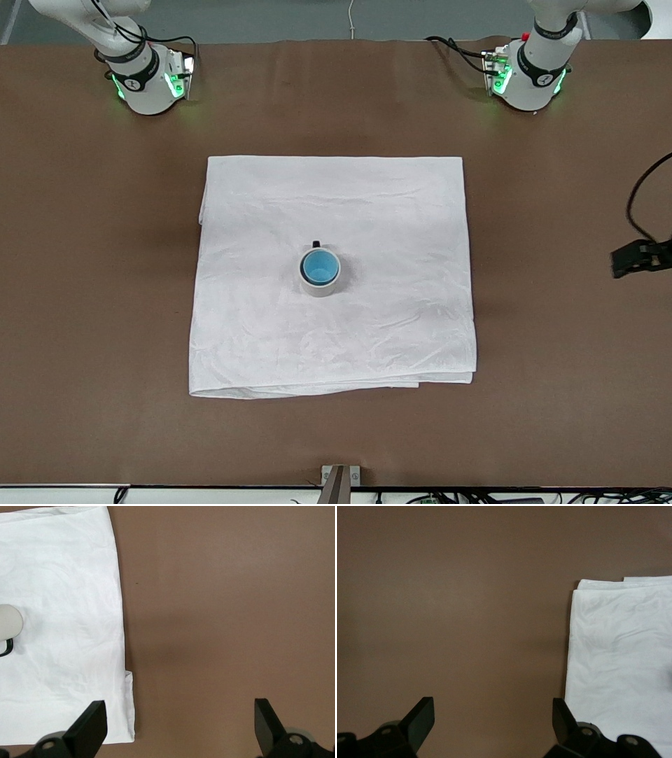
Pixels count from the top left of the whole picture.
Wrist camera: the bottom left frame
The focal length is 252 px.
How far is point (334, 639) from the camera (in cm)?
61.2
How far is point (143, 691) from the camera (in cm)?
65.3
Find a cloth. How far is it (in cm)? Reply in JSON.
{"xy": [60, 585], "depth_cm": 62.3}
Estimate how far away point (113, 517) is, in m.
0.60
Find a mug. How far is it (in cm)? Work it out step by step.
Position in the image: (4, 623)
Edges: (6, 604), (6, 655)
Apparent size = 655 − 604 = 51 px
Real size ≈ 12.7 cm
Depth = focal length × real size ÷ apparent size = 252 × 12.7 ÷ 51 = 62.8 cm
